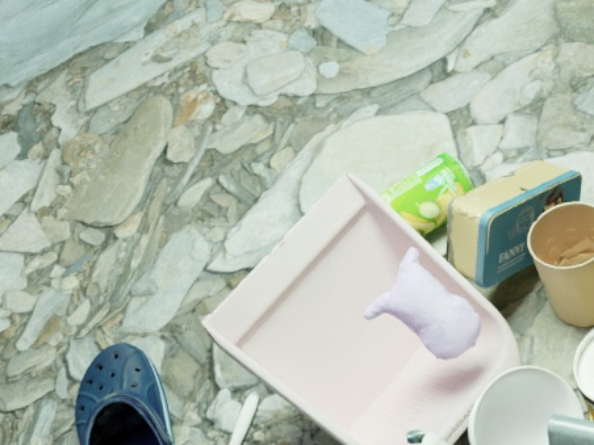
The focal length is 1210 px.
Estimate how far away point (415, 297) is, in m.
1.140
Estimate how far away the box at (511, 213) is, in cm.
124.1
